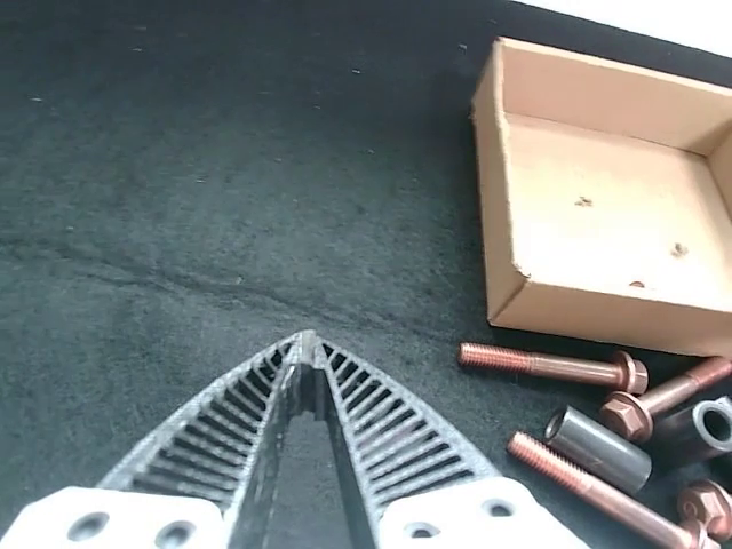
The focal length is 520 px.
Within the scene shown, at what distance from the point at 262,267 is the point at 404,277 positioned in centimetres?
6.4

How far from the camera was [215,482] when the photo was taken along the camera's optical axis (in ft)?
0.275

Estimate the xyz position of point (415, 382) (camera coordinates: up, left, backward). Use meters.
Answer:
(-0.043, -0.019, -0.203)

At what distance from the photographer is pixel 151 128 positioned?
276mm

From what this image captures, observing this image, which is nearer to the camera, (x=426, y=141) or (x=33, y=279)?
(x=33, y=279)

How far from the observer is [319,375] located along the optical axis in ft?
0.383

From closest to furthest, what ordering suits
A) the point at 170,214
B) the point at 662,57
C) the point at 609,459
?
the point at 609,459 → the point at 170,214 → the point at 662,57

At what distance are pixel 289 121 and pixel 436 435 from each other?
0.236 m

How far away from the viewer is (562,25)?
0.394 metres

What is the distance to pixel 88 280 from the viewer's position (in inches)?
8.49

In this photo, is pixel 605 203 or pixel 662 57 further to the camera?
pixel 662 57

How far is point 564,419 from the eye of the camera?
7.23 inches

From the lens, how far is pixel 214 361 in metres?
0.200

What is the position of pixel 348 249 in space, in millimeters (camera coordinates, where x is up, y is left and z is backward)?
(11, 9, -240)

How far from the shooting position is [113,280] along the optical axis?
21.7 cm

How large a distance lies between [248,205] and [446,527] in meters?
0.204

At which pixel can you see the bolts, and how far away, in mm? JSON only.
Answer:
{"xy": [549, 366], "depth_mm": 205}

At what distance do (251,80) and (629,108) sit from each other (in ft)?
0.723
